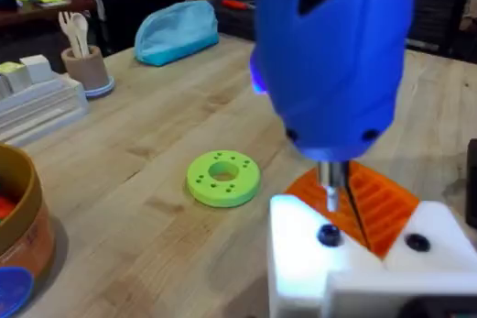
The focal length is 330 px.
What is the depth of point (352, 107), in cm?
9.8
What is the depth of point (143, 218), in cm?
36.5
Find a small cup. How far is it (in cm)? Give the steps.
Pixel: (85, 69)
Endpoints: (69, 73), (102, 62)
Span in pixels = sqrt((102 - 69)**2 + (73 - 62)**2) = 35 px
Physical span ~ 5.5 cm
Distance = focal length * physical span / span in pixels = 330 * 5.5 / 35 = 51.9 cm
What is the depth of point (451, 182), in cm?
44.6
